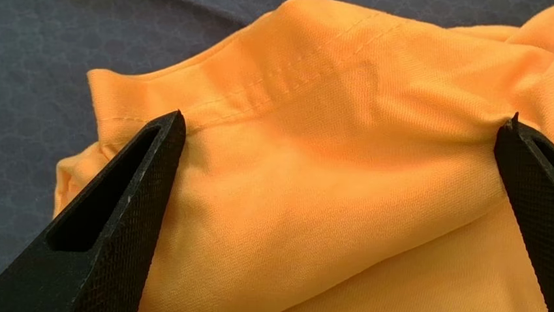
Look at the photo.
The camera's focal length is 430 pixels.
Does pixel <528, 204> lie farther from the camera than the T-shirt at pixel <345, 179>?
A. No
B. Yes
A. No
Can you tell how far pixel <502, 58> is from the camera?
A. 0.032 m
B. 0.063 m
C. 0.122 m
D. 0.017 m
C. 0.122 m
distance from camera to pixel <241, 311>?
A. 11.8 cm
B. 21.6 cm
A. 11.8 cm
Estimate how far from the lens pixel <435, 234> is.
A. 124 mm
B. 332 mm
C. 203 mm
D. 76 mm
A. 124 mm
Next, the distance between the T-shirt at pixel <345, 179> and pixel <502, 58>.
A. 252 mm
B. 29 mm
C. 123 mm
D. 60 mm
D. 60 mm
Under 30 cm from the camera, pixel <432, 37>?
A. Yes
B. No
A. Yes
